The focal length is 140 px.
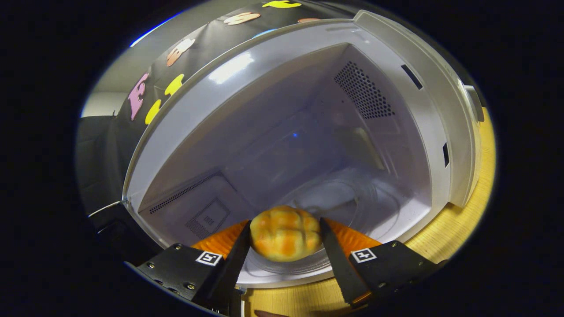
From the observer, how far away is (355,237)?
92mm

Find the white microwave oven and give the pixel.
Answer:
[440, 110]

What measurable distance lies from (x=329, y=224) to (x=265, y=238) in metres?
0.061

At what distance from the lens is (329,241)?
100 millimetres

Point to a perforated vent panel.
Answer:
[363, 90]

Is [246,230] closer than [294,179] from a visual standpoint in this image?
Yes

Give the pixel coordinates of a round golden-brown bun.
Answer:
(285, 233)

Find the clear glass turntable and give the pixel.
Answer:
(352, 198)

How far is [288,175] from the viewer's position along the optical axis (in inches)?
11.42

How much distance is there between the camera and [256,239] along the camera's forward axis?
11.1 centimetres

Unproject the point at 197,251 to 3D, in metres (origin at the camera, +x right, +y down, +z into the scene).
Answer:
(-0.057, 0.065, 0.063)

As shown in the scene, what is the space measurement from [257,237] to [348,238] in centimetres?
7.7

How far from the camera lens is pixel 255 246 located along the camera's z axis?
0.358 feet

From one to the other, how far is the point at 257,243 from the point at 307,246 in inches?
1.73

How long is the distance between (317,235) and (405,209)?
0.098 metres

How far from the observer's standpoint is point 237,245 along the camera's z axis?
90 mm

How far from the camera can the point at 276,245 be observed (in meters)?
0.102

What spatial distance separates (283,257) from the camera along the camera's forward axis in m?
0.098

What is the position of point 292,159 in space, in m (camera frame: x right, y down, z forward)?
(0.012, -0.010, 0.278)
